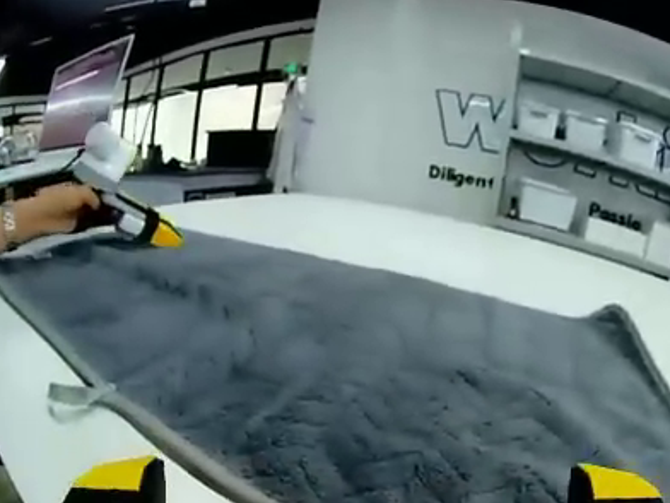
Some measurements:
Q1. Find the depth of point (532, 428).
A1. That's 159 millimeters.

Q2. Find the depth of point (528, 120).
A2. That's 1971 millimeters.

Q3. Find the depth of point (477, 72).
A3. That's 2455 millimeters.

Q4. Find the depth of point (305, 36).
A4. That's 3527 millimeters.

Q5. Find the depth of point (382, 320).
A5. That's 288 millimeters.

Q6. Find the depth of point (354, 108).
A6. That's 2833 millimeters.

